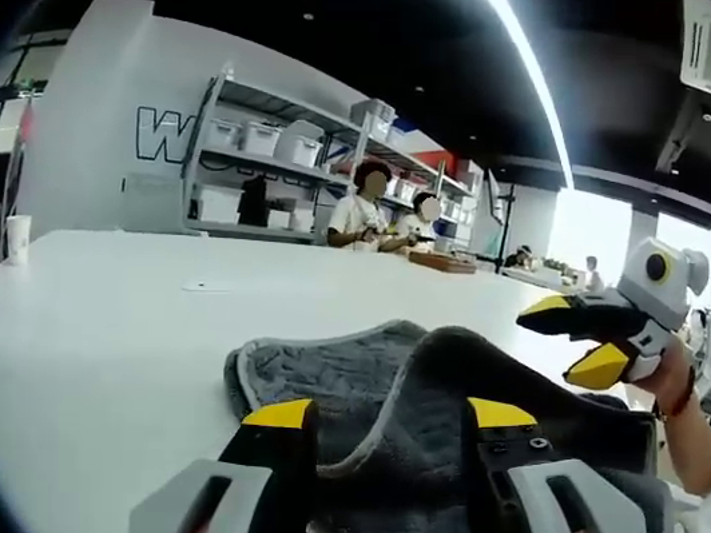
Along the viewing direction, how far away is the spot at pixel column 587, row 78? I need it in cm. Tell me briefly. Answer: It's about 165.3 cm away.
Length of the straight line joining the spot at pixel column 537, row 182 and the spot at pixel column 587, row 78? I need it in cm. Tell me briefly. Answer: approx 322.4 cm
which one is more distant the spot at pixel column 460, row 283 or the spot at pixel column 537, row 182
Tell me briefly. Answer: The spot at pixel column 537, row 182 is further away.
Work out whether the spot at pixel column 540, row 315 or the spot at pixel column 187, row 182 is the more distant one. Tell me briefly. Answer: Probably the spot at pixel column 187, row 182.
